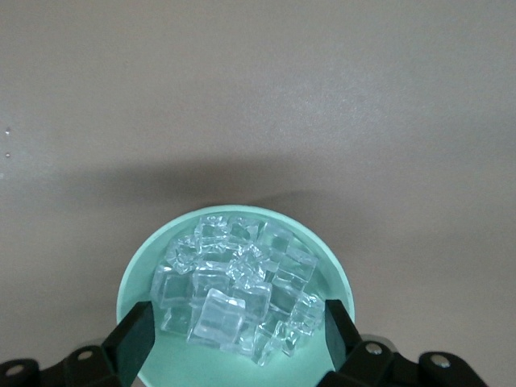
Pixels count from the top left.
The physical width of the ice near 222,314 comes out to 2.8 centimeters.
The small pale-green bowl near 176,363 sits 20.0 centimeters from the camera.
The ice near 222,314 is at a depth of 20.5 centimeters.
